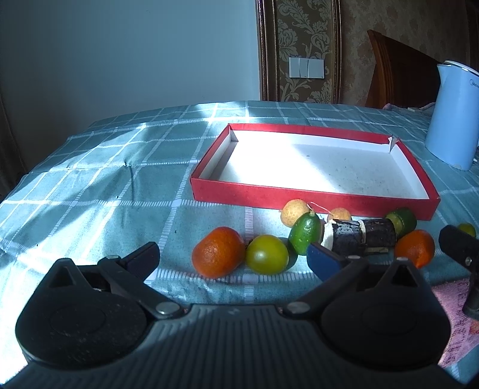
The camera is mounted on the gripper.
To grasp the green fruit @ [266, 254], the gripper must open about 4 centimetres.
The camera is separated from the green fruit @ [266, 254] by 17 centimetres.
